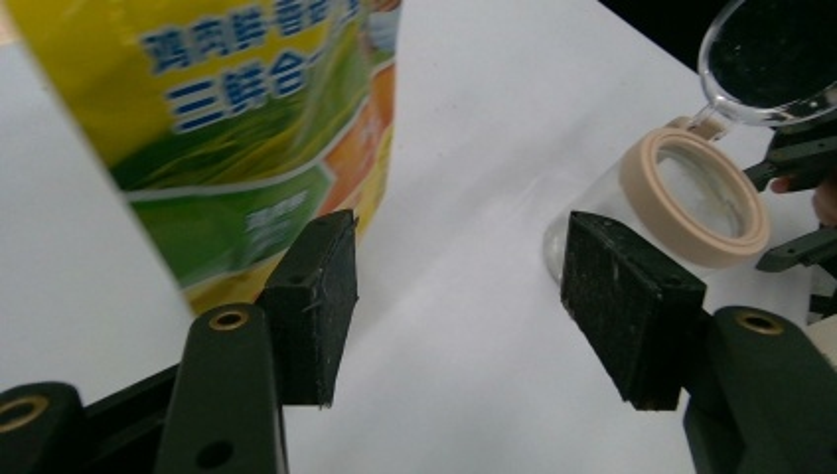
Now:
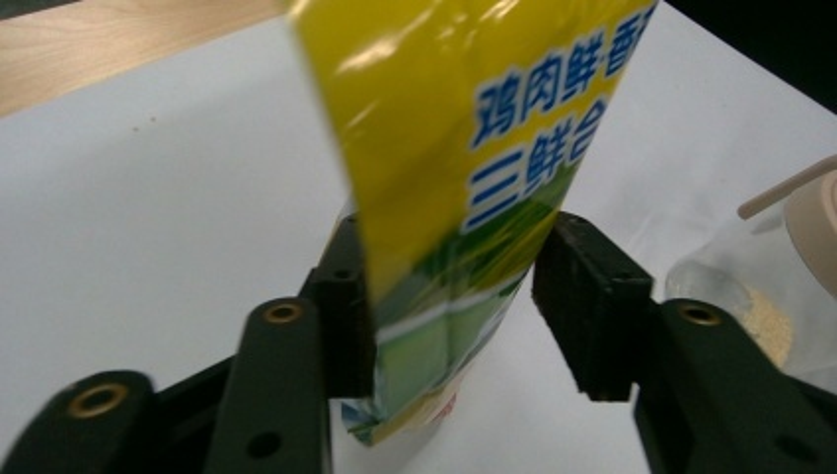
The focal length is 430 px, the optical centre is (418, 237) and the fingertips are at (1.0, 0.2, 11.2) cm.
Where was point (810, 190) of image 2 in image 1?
[638, 149]
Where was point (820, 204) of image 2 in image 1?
[640, 160]
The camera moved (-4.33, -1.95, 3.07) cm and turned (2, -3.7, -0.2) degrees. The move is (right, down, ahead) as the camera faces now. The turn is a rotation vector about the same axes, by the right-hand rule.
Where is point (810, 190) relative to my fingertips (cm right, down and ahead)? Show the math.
Same point in image 1: (638, 149)
Lens distortion: small
With the camera's turn undone = (638, 149) rotated by (-2, 3.7, 0.2) degrees = (673, 162)
Shift in x = 673 − 810 = -137 px
Pixels from centre = 673 − 418 = 255 px
Depth = (focal length × move right − pixels from centre × move ahead) ÷ shift = (430 × (-4.33) − 255 × 3.07) ÷ (-137) = (-1861.9 − 782.85) ÷ (-137) = -2644.75 ÷ (-137) = 19.3 cm
Right of the camera ≈ 17.8 cm
Down from the camera ≈ -2.1 cm
Offset = (right, down, depth) − fingertips = (17.8, -2.1, 19.3) − (1.0, 0.2, 11.2) = (16.8, -2.3, 8.1) cm
If I closed now, would that point be between the fingertips? no
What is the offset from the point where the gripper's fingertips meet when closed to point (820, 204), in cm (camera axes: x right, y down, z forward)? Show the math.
Same point in image 1: (640, 160)
Lens distortion: small
With the camera's turn undone = (640, 160) rotated by (-2, 3.7, 0.2) degrees = (675, 174)
Shift in x = 675 − 820 = -145 px
Pixels from centre = 675 − 418 = 257 px
Depth = (focal length × move right − pixels from centre × move ahead) ÷ shift = (430 × (-4.33) − 257 × 3.07) ÷ (-145) = (-1861.9 − 788.99) ÷ (-145) = -2650.89 ÷ (-145) = 18.3 cm
Right of the camera ≈ 17.3 cm
Down from the camera ≈ -1.4 cm
Offset = (right, down, depth) − fingertips = (17.3, -1.4, 18.3) − (1.0, 0.2, 11.2) = (16.3, -1.6, 7.1) cm
If I closed now, would that point be between the fingertips? no
